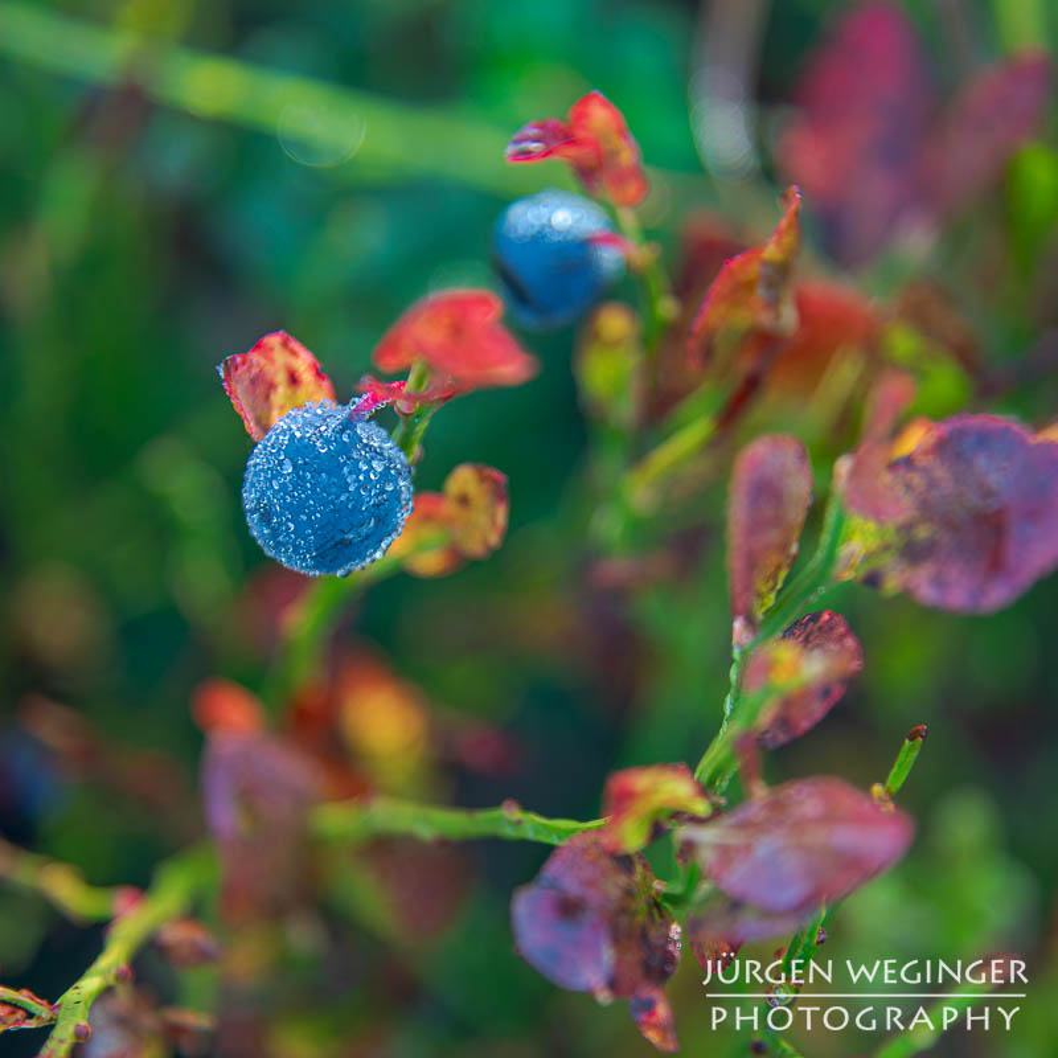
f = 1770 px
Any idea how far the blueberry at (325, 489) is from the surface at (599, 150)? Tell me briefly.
approx 2.5 cm
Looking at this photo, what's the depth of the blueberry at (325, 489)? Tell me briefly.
It's roughly 7.9 cm from the lens.
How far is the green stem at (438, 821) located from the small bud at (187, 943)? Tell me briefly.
~1.7 cm
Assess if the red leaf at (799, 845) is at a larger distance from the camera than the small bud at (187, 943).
Nope
